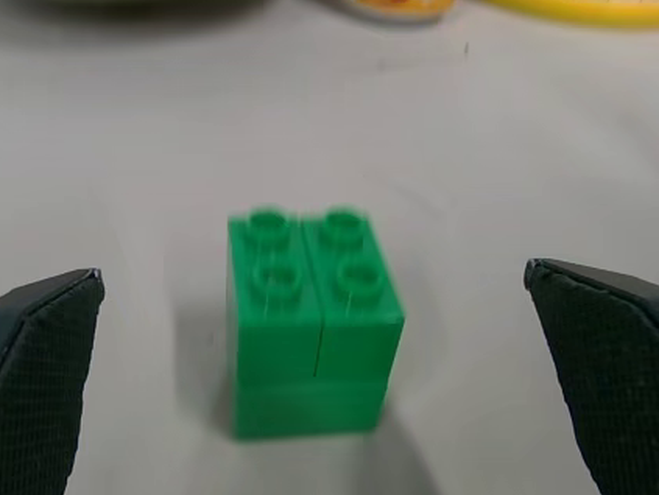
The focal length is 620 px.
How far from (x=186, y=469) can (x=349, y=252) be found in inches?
2.27

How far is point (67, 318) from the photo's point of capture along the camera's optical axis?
83 millimetres

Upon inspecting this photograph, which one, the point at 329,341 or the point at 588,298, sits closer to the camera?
the point at 588,298

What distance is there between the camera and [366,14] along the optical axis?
32.4 centimetres

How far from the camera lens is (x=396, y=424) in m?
0.14

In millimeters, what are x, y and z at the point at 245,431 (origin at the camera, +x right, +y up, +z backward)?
(-18, -40, -132)

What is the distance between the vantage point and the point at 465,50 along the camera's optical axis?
1.089 feet

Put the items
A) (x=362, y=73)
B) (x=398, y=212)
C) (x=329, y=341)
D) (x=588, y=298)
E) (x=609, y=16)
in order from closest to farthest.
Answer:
(x=588, y=298) < (x=329, y=341) < (x=398, y=212) < (x=362, y=73) < (x=609, y=16)

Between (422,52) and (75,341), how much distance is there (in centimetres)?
27.8

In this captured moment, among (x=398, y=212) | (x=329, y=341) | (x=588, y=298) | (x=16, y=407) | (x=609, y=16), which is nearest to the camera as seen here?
(x=16, y=407)

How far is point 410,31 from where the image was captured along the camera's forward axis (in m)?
0.34

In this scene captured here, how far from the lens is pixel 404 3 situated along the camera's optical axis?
320mm

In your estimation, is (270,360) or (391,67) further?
(391,67)

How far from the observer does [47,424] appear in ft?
0.24

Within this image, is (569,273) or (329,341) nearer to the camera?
(569,273)

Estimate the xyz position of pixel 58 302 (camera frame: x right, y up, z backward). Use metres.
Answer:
(-0.037, -0.007, -0.080)

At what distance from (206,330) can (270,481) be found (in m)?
0.04

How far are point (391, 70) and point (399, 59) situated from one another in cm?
1.4

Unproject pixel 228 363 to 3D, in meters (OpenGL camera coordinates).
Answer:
(-0.025, -0.028, -0.147)

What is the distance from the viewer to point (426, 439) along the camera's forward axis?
0.14m

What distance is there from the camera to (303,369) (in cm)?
12.2

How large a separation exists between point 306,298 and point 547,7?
0.31 meters
